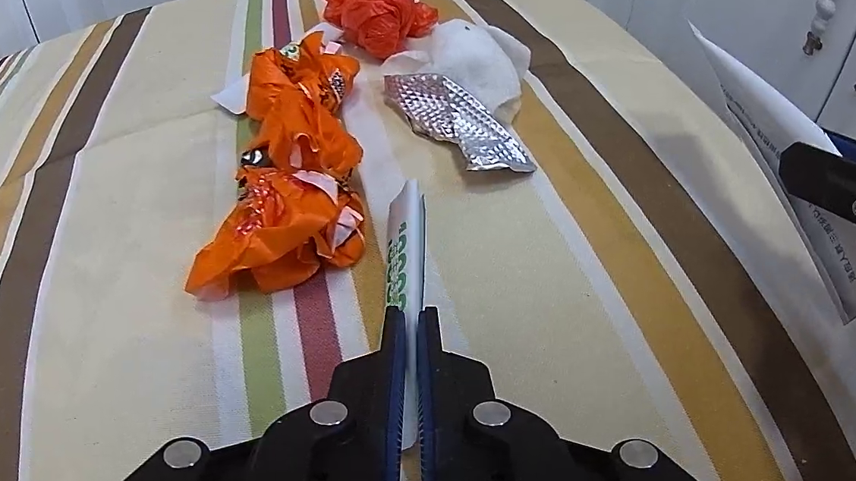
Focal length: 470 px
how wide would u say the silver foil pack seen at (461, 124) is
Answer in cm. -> about 2.2 centimeters
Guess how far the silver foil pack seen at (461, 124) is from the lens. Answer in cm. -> about 19.4 centimeters
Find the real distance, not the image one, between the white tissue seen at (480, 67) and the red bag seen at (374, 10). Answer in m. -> about 0.070 meters
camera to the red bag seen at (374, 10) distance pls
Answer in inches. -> about 9.1 inches
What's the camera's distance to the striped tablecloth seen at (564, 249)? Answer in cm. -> about 16.6 centimeters
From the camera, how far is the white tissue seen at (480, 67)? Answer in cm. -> about 20.5 centimeters
